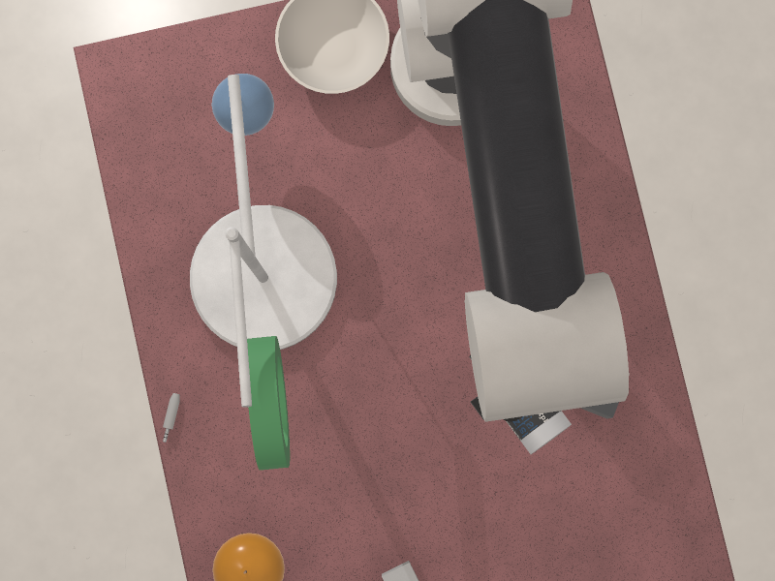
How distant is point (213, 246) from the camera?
5.051 feet

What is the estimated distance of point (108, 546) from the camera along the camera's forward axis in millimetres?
2191

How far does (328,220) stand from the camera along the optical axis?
1556mm

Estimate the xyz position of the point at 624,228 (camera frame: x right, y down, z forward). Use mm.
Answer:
(239, -63, 1556)

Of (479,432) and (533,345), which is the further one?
(479,432)

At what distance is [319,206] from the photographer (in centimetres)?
155.8

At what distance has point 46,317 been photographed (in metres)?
2.23

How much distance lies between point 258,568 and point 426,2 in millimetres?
631

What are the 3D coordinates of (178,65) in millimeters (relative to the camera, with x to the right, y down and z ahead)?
(-213, -230, 1573)

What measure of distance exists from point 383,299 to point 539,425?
0.874ft

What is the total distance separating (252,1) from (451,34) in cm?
123.8

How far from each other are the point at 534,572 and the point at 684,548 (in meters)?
0.15

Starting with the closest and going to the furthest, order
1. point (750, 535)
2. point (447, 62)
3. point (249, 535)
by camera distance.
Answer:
point (447, 62) → point (249, 535) → point (750, 535)

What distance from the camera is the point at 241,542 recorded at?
1471mm

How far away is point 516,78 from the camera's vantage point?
106.3 centimetres

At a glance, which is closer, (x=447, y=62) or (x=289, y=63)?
(x=447, y=62)

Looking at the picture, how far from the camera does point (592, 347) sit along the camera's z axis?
1.07m
